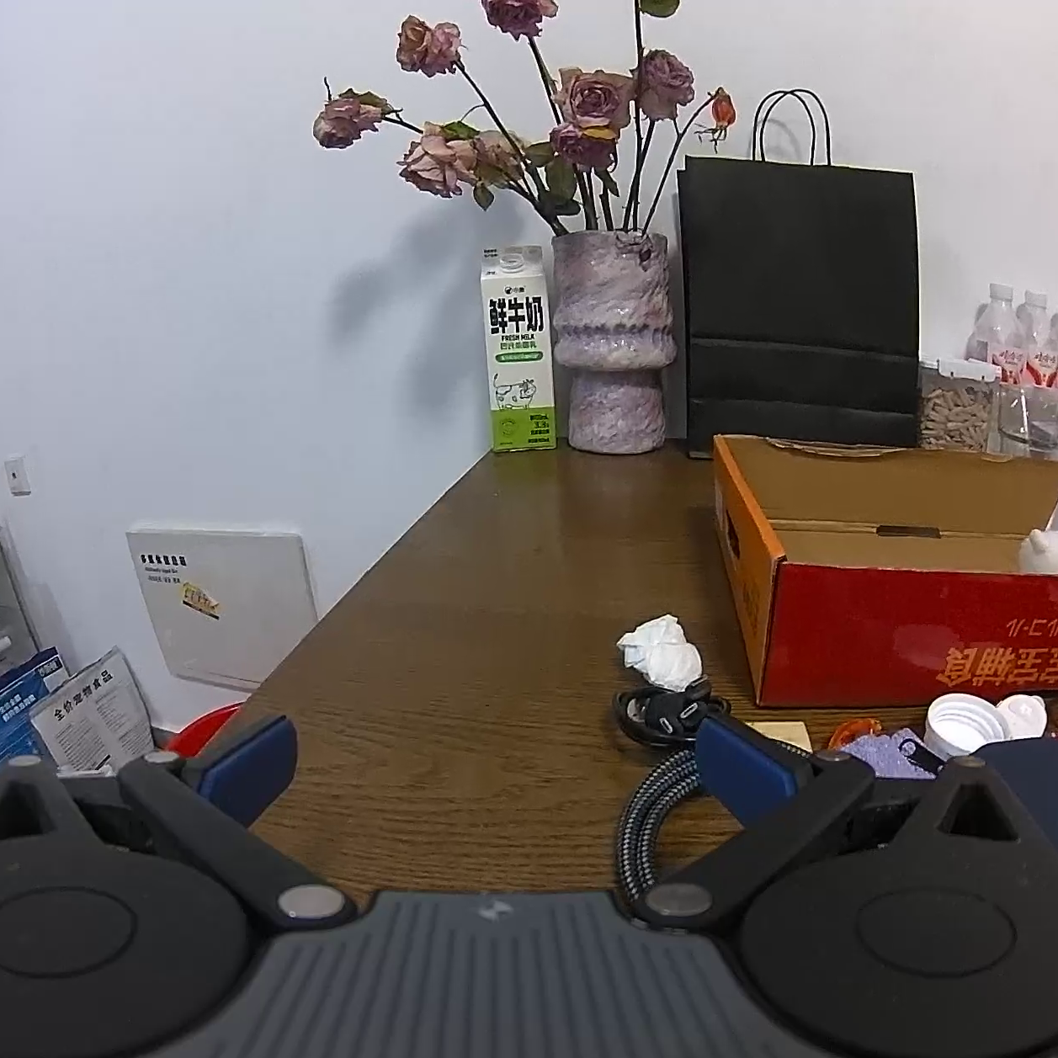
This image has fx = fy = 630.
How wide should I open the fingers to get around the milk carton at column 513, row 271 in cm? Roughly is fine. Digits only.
7
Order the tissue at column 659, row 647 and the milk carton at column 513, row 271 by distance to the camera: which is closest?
tissue
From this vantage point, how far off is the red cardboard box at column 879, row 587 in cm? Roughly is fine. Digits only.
22
